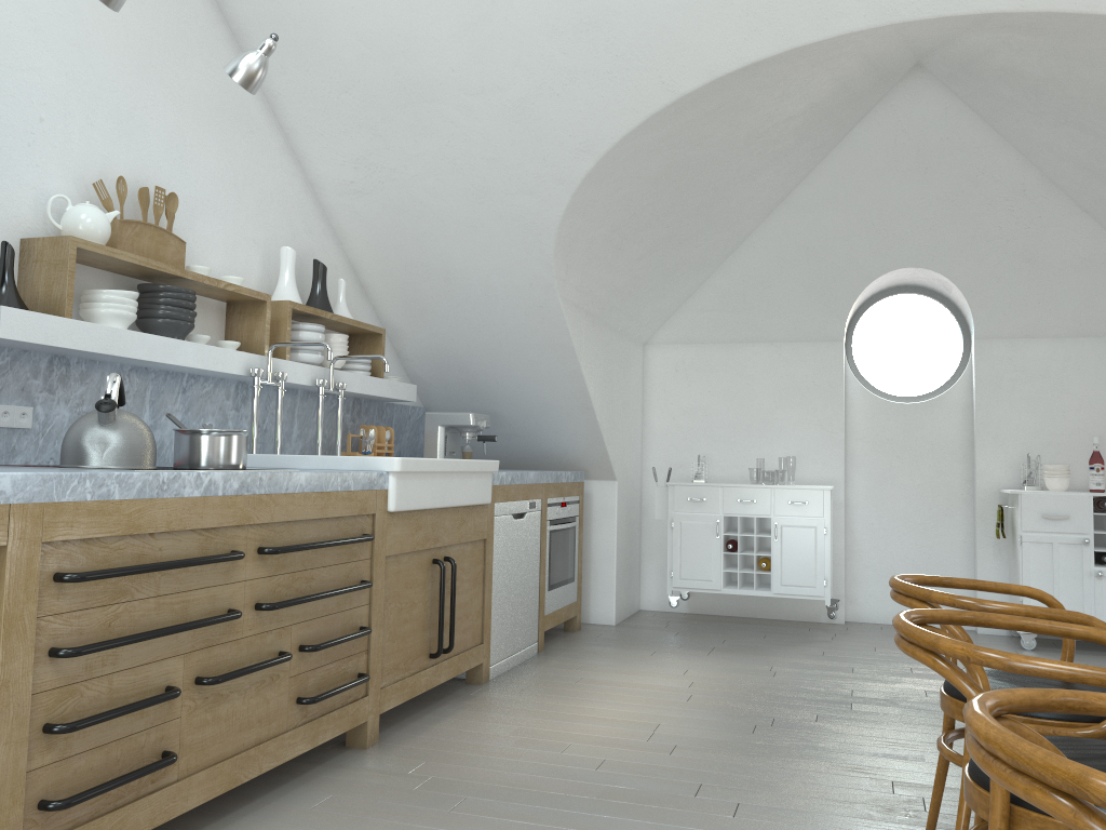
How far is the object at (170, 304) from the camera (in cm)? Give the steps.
Endpoints: (138, 304), (196, 305)
Physical size ≈ 21.6 cm
Apparent size = √((196 − 138)² + (305 − 304)²) = 58 px
Focal length ≈ 960 px
Depth = focal length × physical size / apparent size = 960 × 21.6 / 58 = 357.5 cm
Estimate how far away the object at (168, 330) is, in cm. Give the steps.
Endpoints: (134, 322), (191, 330)
Physical size ≈ 21.4 cm
Apparent size = √((191 − 134)² + (330 − 322)²) = 58 px
Depth = focal length × physical size / apparent size = 960 × 21.4 / 58 = 354.2 cm
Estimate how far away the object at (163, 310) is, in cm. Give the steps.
Endpoints: (138, 310), (196, 312)
Physical size ≈ 21.9 cm
Apparent size = √((196 − 138)² + (312 − 310)²) = 58 px
Depth = focal length × physical size / apparent size = 960 × 21.9 / 58 = 362.5 cm
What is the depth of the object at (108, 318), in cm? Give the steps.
Endpoints: (79, 311), (133, 321)
Physical size ≈ 19.1 cm
Apparent size = √((133 − 79)² + (321 − 311)²) = 55 px
Depth = focal length × physical size / apparent size = 960 × 19.1 / 55 = 333.4 cm
